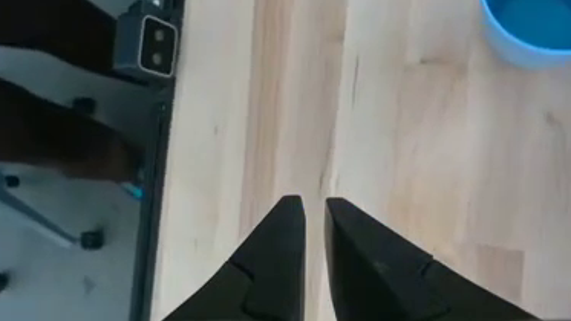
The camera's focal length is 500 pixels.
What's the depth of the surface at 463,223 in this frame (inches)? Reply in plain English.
The camera is separated from the surface at 463,223 by 13.6in.
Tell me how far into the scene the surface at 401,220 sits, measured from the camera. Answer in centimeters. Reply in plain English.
From the lens, the surface at 401,220 is about 35.8cm away.
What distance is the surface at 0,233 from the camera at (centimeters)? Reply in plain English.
From where the picture was taken, the surface at 0,233 is about 147.8cm away.
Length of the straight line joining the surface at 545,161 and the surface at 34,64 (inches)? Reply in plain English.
The distance of the surface at 545,161 from the surface at 34,64 is about 56.5in.
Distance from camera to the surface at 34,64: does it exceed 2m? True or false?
false
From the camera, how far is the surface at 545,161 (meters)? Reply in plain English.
Relative to the camera, the surface at 545,161 sits at a depth of 0.330m.
